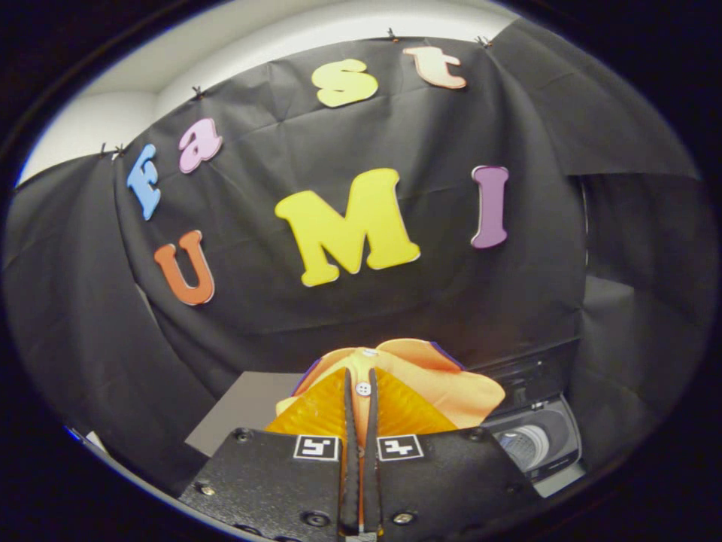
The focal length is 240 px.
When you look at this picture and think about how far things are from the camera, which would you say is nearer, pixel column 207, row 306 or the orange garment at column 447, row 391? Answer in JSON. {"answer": "orange garment at column 447, row 391"}
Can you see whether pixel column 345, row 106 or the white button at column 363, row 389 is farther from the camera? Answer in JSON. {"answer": "pixel column 345, row 106"}
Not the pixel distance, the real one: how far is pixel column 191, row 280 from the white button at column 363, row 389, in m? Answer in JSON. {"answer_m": 0.916}
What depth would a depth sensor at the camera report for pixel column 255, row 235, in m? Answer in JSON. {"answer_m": 0.656}
